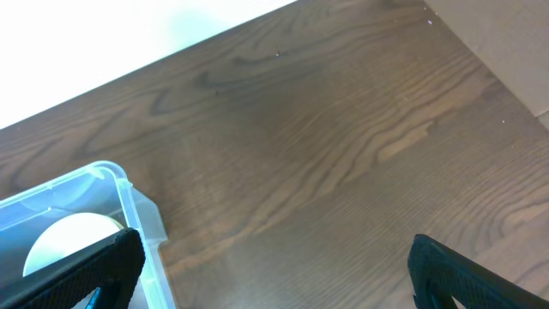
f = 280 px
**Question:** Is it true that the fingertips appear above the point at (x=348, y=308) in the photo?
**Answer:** Yes.

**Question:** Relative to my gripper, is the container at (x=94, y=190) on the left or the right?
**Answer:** With the gripper as reference, the container at (x=94, y=190) sits to the left.

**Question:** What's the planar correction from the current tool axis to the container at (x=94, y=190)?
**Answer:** The alignment correction needed for the container at (x=94, y=190) in gripper coordinates is 8.2in left and 4.0in down.

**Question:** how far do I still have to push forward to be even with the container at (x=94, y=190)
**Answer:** In the pointing direction, the distance still to close between the jaws and the container at (x=94, y=190) is 8.0in.

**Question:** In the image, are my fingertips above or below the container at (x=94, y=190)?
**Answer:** In the image, the fingertips are below the container at (x=94, y=190).

